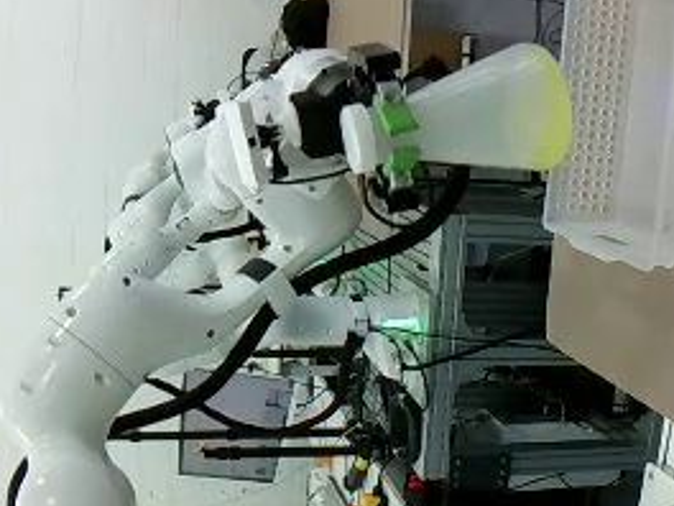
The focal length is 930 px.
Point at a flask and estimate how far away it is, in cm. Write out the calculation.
Position in the image: (483, 116)
Edges: (409, 108), (570, 108)
Apparent size = 570 − 409 = 161 px
True size ≈ 12.5 cm
Distance from the camera = focal length × true size / apparent size = 930 × 12.5 / 161 = 72.2 cm
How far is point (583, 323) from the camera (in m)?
0.968
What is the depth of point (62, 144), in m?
4.543
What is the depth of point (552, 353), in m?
2.069
